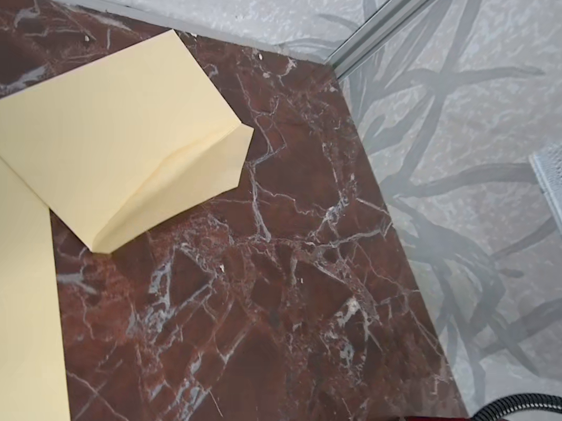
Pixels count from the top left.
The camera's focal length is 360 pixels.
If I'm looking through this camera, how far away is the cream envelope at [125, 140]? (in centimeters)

Roughly 30 centimeters from the viewpoint.

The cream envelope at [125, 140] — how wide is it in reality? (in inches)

I'd put it at 5 inches.

